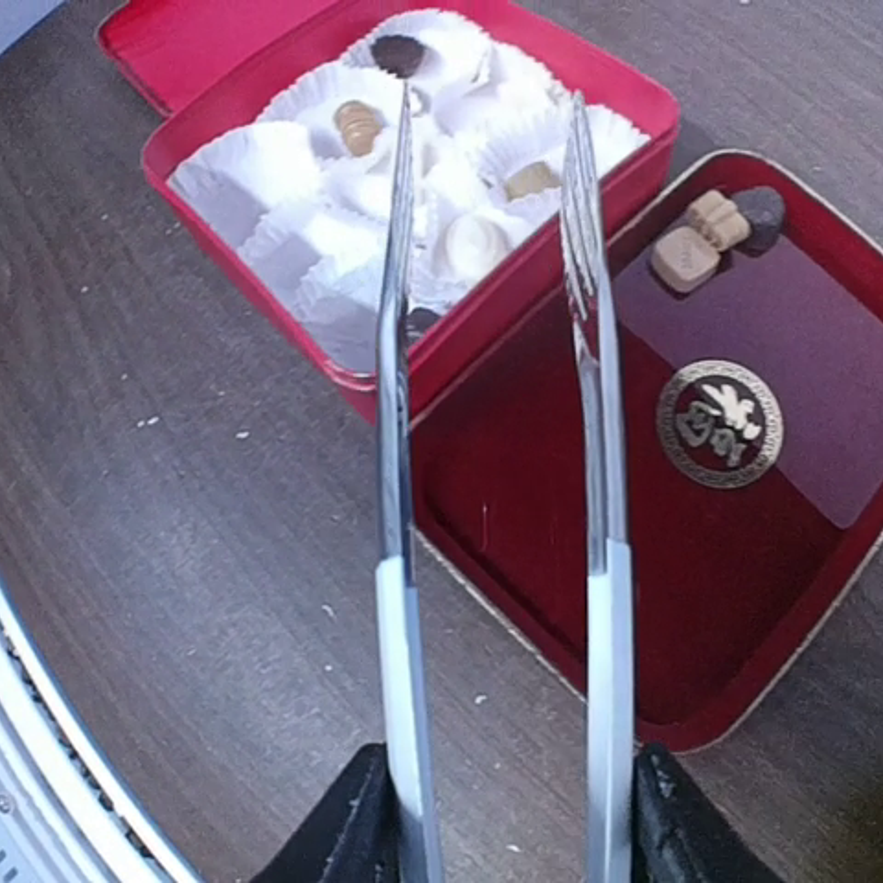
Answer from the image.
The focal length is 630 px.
To be level with the tan chocolate located at x=683, y=256, the gripper must still advance 20.8 cm.
I can touch the dark chocolate located at x=396, y=54 with my fingertips by moving 6.1 cm to the left, 16.1 cm up and 29.0 cm forward.
The distance from the fingertips to the dark red tray located at x=744, y=569 is 17.1 cm.
To point right at the tan chocolate located at x=683, y=256, I need to shift 7.7 cm to the right and 5.6 cm up.
